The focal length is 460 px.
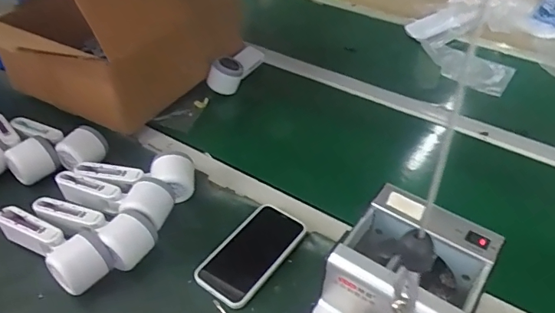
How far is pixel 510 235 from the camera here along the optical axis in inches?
32.64

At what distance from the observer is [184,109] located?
83.1cm

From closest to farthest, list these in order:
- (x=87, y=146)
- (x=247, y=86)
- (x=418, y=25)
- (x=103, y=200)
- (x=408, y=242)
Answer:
(x=408, y=242) → (x=103, y=200) → (x=87, y=146) → (x=247, y=86) → (x=418, y=25)

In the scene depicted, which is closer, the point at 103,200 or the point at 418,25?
the point at 103,200

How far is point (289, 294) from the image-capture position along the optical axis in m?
0.547

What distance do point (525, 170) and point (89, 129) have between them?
71.7 centimetres

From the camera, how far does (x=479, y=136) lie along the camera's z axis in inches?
31.16

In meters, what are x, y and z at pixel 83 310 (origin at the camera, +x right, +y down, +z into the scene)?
(-0.226, 0.178, 0.537)

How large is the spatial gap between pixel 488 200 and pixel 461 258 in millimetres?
439

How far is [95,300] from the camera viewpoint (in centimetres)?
54.3

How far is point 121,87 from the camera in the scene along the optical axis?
71.9cm

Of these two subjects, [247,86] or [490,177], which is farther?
[247,86]

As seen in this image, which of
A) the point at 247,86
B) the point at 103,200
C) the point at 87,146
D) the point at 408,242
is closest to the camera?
the point at 408,242

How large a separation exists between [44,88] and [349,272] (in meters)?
0.612

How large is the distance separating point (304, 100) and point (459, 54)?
16.64 inches

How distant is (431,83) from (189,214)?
0.589m

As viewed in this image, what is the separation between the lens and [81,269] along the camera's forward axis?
521mm

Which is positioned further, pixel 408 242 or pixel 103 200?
pixel 103 200

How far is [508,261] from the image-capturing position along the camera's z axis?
0.854 metres

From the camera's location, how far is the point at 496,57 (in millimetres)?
1026

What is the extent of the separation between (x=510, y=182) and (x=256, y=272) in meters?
0.503

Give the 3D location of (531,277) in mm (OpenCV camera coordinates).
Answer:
(466, 221, 848)

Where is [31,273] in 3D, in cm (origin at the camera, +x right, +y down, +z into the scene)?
(-30.0, 14.2, 56.2)
